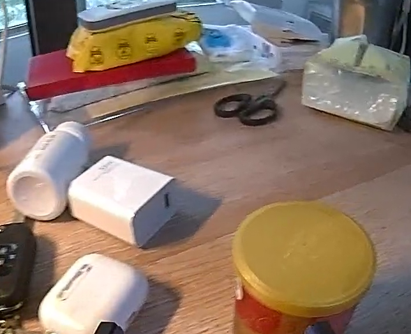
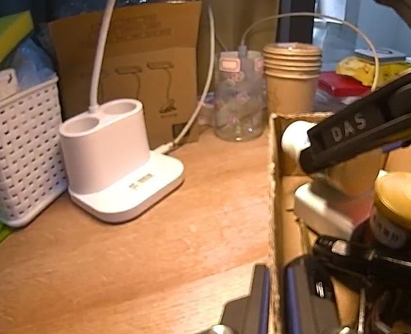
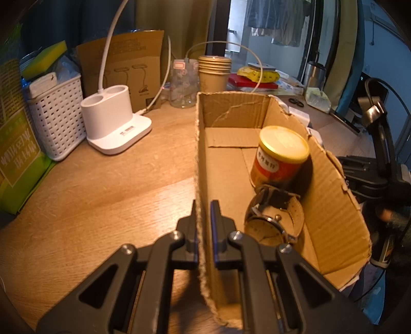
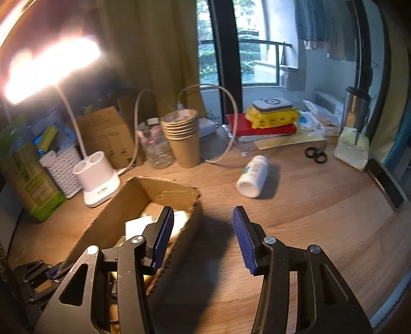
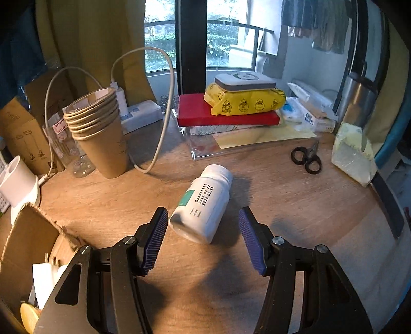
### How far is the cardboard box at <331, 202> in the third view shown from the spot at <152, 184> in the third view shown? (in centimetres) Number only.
19.2

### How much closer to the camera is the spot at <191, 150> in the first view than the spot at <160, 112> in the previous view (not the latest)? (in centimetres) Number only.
11.2

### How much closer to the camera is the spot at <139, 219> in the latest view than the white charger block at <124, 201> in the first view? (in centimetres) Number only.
6.1

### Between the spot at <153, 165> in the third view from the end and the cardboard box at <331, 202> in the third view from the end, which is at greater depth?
spot at <153, 165> in the third view from the end

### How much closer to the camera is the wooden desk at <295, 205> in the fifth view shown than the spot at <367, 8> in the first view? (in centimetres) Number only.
23.2

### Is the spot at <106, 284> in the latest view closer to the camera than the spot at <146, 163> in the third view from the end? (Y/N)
Y

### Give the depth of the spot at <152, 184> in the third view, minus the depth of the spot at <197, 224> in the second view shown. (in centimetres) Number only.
-7.4

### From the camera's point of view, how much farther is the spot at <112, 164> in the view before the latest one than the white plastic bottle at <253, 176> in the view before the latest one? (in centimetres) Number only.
12.5

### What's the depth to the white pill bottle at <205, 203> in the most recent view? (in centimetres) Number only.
13.2

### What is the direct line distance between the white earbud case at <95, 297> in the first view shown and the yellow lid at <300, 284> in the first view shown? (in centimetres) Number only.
9.8

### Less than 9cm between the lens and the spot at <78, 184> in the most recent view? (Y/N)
N

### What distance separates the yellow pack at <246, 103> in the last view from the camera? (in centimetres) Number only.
22.9

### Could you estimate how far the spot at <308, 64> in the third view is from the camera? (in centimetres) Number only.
43.6

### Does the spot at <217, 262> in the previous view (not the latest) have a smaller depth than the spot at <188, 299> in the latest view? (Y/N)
N

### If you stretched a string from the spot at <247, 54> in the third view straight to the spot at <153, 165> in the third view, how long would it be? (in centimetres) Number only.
243.3

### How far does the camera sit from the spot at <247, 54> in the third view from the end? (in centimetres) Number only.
184.6

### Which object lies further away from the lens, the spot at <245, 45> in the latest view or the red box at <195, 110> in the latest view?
spot at <245, 45> in the latest view

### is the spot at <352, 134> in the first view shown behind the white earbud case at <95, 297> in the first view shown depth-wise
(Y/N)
Y

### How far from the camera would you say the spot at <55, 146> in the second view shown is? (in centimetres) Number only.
28.9

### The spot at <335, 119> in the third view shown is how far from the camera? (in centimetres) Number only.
40.2

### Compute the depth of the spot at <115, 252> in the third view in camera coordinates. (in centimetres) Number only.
6.1

